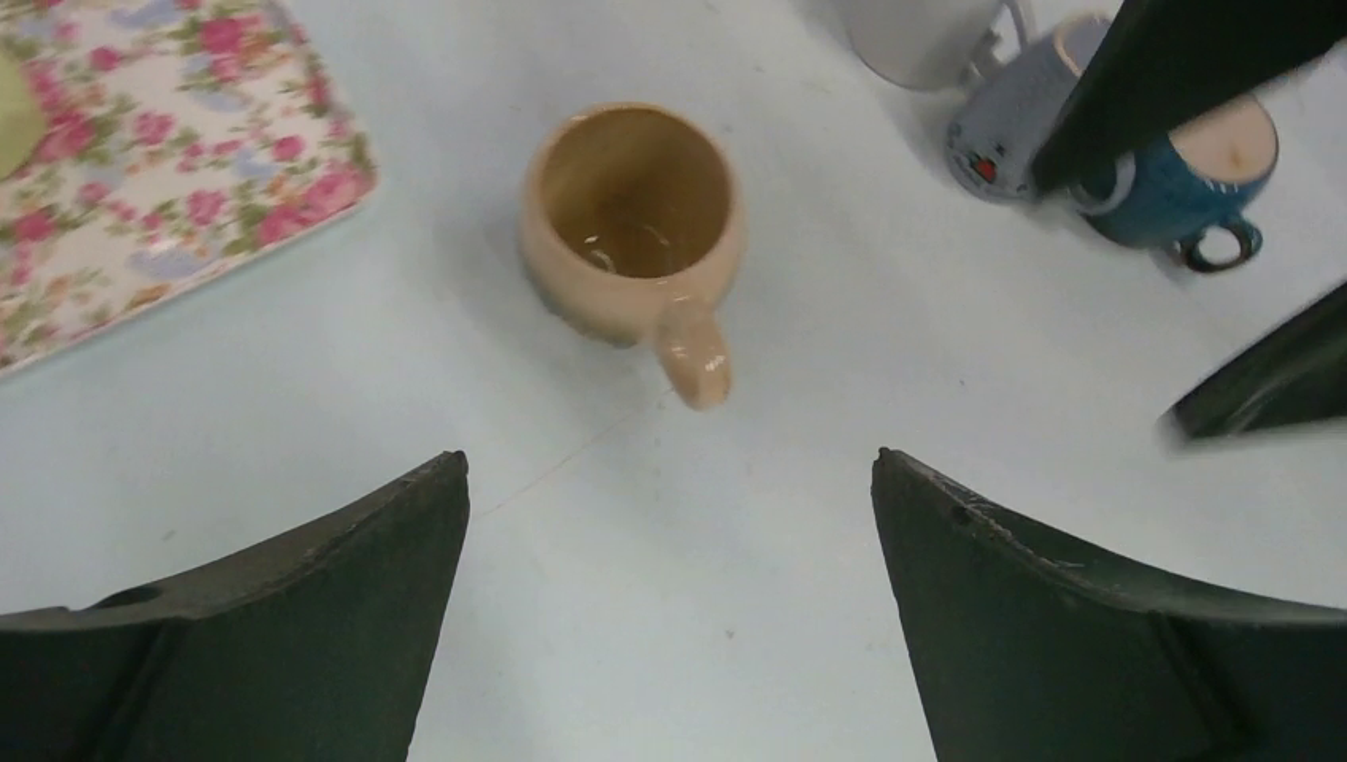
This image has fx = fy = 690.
Would turning the camera right swing it toward or away from the floral tray at (199,159)?
Answer:
Away from
If a hand at the photo's centre retreats from the floral tray at (199,159), does it go right or left?
Answer:
Right
